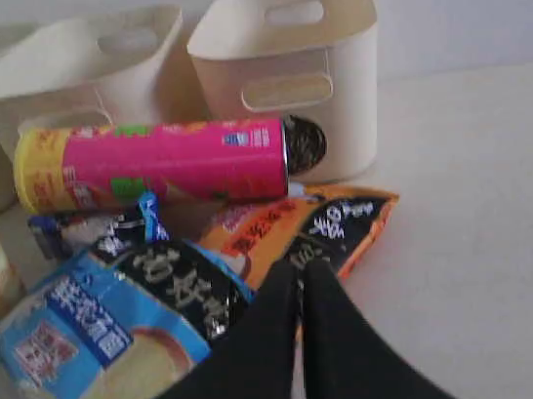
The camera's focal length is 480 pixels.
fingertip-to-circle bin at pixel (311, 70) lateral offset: right 1.0 cm
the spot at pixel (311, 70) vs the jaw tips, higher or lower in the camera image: higher
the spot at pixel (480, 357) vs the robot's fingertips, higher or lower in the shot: lower
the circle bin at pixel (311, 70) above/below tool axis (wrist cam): up 0.5 cm
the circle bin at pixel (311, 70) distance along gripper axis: 30.4 cm
